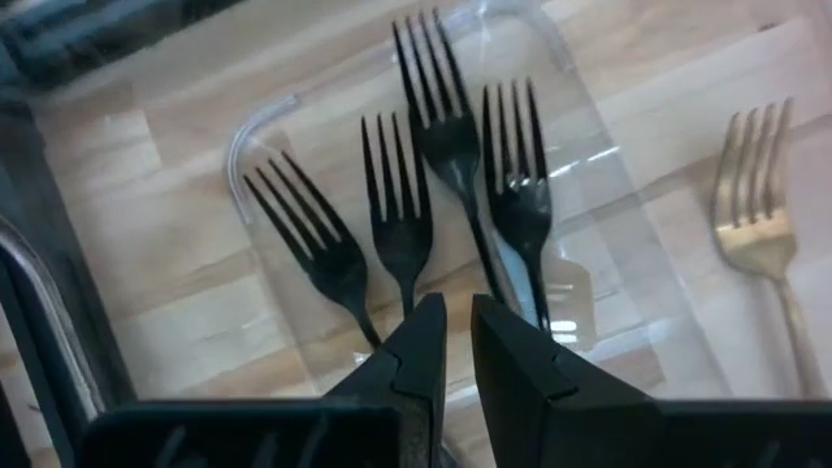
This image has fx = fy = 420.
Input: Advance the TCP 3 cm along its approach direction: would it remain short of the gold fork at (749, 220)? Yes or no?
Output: yes
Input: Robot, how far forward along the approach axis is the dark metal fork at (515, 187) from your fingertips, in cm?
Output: 6.0 cm
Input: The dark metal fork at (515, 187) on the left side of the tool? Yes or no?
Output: no
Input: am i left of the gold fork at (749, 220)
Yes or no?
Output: yes
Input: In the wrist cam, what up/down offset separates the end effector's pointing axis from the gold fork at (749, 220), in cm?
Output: up: 0.8 cm
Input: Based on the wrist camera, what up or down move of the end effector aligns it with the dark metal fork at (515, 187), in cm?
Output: up: 1.9 cm
